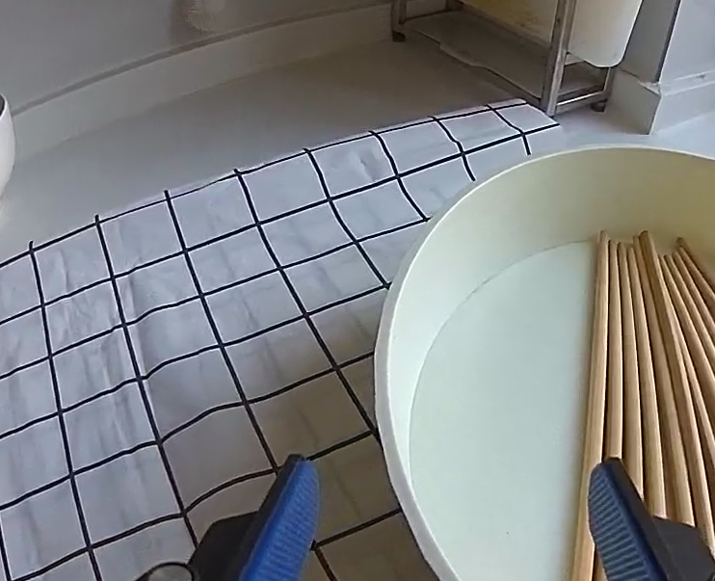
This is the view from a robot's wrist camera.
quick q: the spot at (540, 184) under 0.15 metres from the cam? nope
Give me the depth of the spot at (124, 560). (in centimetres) Roughly 21.8 centimetres from the viewpoint.
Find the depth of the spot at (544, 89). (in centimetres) Its depth is about 42.6 centimetres.
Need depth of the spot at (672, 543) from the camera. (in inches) That's 3.0 inches.
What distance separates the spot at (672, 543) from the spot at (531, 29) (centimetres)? Looks like 43.1 centimetres.
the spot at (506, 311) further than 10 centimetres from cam yep
